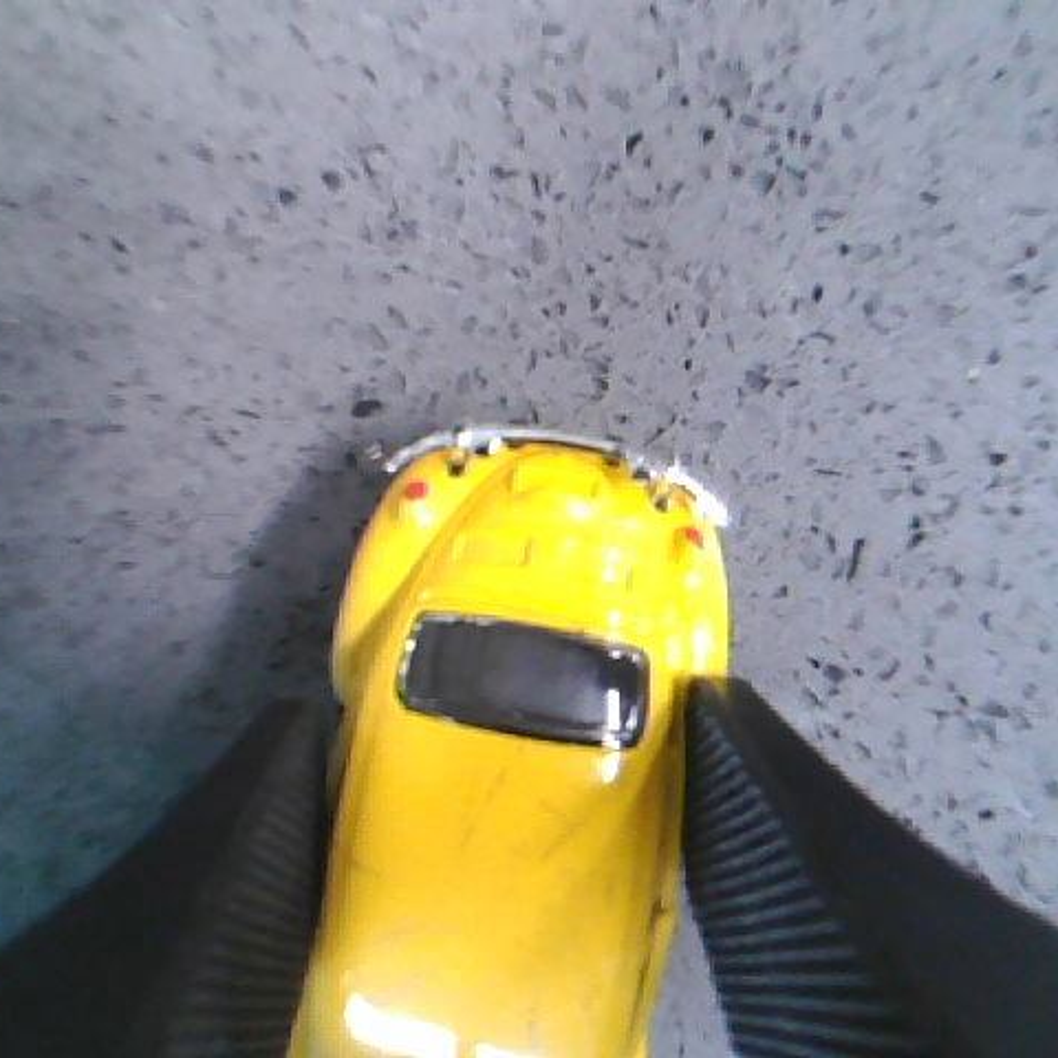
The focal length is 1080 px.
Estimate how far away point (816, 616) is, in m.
0.154
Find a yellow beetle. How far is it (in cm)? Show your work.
Location: (534, 607)
Edges: (339, 735), (681, 772)
Apparent size = √((681 − 339)² + (772 − 735)²) = 344 px
Physical size ≈ 3.6 cm
Depth = focal length × physical size / apparent size = 1080 × 3.6 / 344 = 11.3 cm
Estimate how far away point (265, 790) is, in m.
0.093
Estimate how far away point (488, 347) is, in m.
0.155
